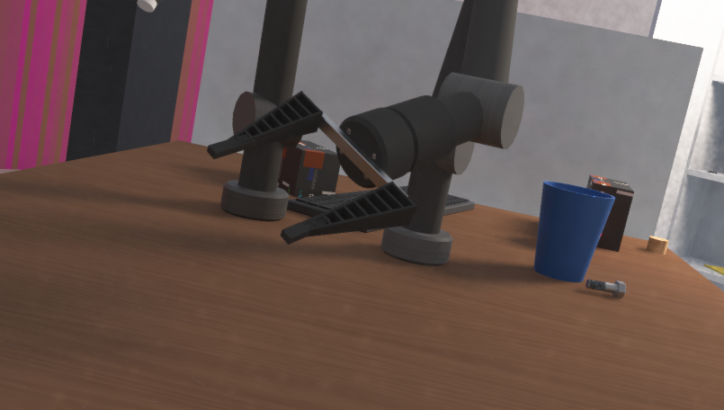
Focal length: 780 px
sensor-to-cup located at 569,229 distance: 0.96 m.
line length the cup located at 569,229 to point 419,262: 0.20 m.
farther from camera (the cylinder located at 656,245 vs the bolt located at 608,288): The cylinder.
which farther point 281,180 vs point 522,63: Point 522,63.
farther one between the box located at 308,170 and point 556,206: The box located at 308,170.
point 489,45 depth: 0.79 m.
